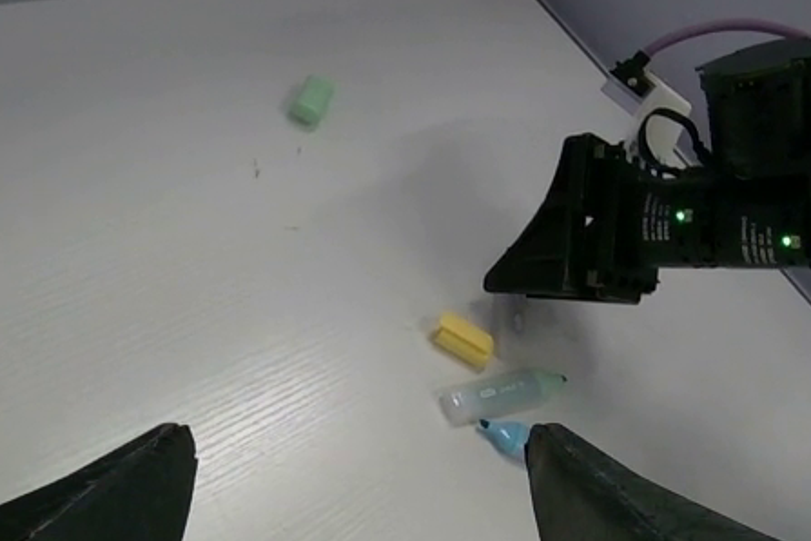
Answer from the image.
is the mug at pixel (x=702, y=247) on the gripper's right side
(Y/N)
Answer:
I don't see the mug anywhere in the frame.
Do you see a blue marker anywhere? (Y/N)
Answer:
Y
